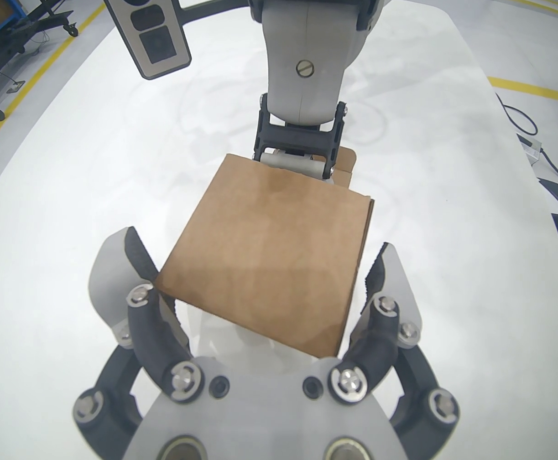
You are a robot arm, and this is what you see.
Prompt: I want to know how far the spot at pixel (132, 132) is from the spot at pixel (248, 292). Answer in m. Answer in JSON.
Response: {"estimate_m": 0.248}

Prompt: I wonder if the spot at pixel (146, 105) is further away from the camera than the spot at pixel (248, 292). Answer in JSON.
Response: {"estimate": true}

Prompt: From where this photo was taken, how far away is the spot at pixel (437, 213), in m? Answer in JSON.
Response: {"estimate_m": 0.206}

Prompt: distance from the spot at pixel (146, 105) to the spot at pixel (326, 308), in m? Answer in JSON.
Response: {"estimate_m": 0.304}

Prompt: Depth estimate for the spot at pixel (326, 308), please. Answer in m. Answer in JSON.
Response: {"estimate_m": 0.088}

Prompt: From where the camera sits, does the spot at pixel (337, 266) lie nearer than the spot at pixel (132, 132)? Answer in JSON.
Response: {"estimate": true}

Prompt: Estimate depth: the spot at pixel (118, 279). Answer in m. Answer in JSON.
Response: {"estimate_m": 0.076}

